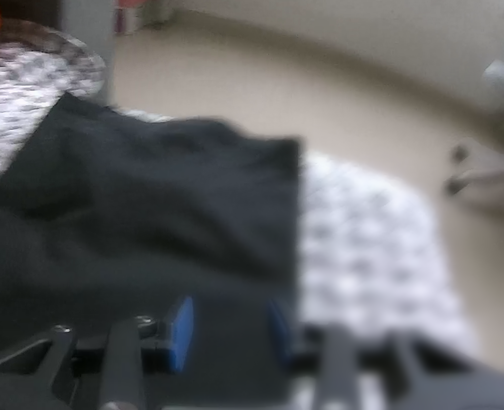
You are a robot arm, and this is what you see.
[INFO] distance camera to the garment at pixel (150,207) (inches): 9.7
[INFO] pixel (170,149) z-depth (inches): 11.6
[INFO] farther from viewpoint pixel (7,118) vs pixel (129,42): pixel (129,42)
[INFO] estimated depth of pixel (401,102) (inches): 67.4
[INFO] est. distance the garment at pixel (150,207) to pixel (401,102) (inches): 69.2
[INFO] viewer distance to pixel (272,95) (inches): 56.4
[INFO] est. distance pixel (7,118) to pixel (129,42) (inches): 59.2
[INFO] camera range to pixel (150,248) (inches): 9.0
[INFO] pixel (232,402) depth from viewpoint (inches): 6.7
